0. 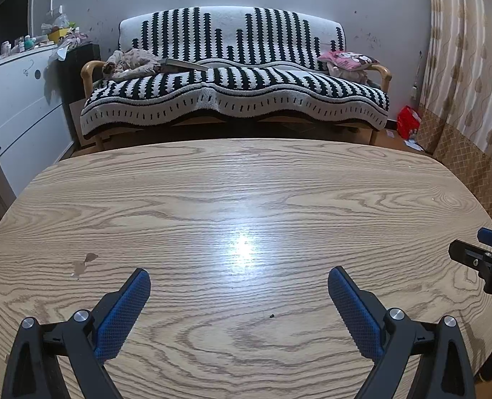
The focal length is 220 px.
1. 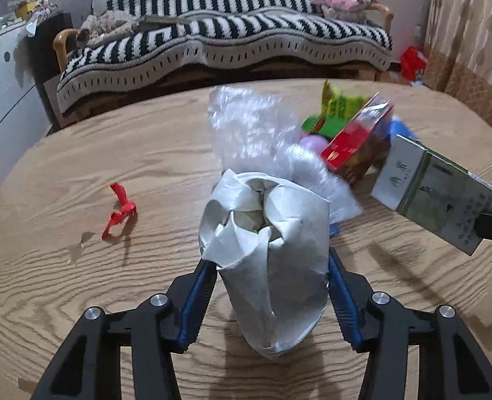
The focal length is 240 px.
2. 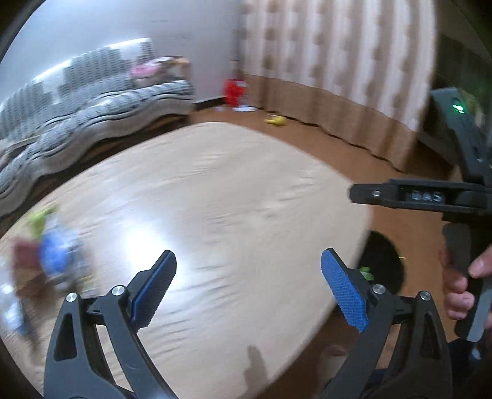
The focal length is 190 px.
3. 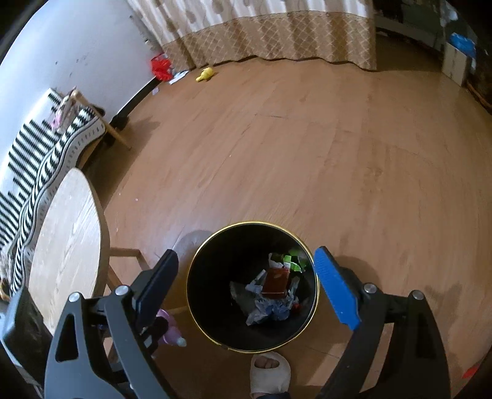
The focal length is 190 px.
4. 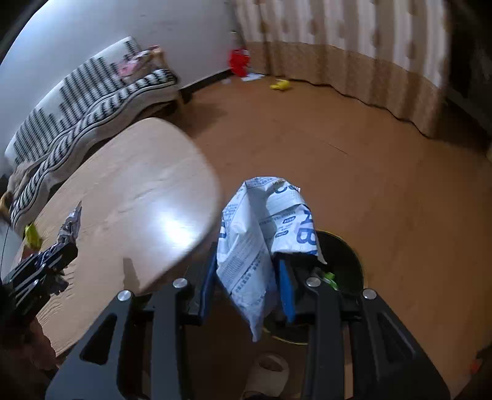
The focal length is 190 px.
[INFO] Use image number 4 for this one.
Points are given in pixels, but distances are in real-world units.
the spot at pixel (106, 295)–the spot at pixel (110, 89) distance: 162.9 cm
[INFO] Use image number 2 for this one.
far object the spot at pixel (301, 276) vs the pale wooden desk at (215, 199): the pale wooden desk at (215, 199)
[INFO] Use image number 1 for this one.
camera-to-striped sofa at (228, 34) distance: 77.0 cm
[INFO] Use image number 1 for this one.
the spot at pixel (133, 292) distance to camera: 17.5 cm
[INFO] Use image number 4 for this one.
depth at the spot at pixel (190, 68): 161.9 cm
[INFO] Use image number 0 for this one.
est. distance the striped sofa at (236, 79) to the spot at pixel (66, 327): 102.0 cm
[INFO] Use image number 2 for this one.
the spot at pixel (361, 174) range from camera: 120.3 cm
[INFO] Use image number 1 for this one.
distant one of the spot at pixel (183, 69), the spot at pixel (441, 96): the spot at pixel (183, 69)
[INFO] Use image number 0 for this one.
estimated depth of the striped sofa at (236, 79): 88.5 cm
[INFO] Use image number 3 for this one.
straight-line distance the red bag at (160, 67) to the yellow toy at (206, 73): 80.7 cm
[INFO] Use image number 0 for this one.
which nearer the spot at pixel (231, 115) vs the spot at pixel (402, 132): the spot at pixel (231, 115)
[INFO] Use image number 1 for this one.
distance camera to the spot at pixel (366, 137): 18.6 cm
